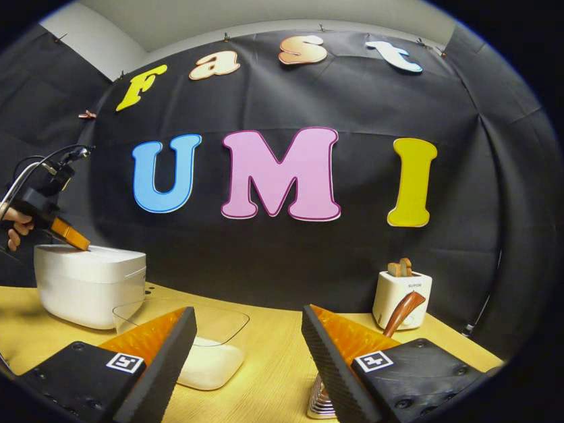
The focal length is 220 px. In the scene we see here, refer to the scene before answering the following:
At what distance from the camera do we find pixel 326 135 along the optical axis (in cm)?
60.9

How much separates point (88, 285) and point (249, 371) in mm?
363

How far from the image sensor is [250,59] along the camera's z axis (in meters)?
0.69

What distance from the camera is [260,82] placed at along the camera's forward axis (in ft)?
2.19

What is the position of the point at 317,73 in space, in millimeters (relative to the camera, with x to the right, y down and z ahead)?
(156, -568, 639)

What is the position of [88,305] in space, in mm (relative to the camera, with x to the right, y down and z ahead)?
(-381, 220, 264)

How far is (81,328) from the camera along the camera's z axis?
0.26m

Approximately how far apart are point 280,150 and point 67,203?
1087mm

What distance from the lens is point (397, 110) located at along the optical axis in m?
0.57

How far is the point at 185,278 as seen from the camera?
70.3 cm

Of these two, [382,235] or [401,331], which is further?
[382,235]

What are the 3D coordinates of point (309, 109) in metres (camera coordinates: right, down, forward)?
(0.101, -0.371, 0.627)

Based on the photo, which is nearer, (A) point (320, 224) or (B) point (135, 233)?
(A) point (320, 224)

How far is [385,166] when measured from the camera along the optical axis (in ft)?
1.91

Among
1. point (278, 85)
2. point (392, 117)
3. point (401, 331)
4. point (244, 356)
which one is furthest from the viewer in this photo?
point (278, 85)

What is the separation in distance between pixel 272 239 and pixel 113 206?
26.50 inches

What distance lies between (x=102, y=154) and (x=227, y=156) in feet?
2.19

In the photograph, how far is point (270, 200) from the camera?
629mm

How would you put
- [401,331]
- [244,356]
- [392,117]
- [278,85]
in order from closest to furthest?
1. [244,356]
2. [401,331]
3. [392,117]
4. [278,85]

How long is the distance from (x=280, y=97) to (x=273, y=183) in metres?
0.35

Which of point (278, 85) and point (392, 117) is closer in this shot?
point (392, 117)

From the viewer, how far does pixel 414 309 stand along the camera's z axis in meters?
0.41

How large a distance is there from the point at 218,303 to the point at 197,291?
10.7 centimetres
